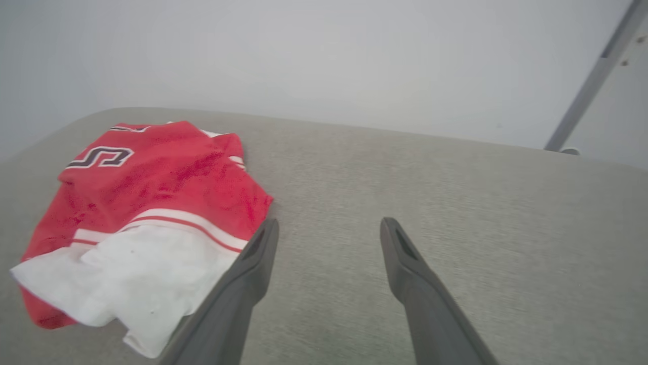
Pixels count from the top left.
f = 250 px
Quick one: depth of the garment at (x=152, y=202)? I need it in inches. Just the number.
8.4
The spot at (x=358, y=109) closer than 37 inches to the lens?
Yes
If I'm looking through this camera, how far away is the spot at (x=443, y=122)? I need it in inches. Just the number.
20.9
How much distance separates the camera from the spot at (x=289, y=66)? I need it in inches. Just the number.
21.3
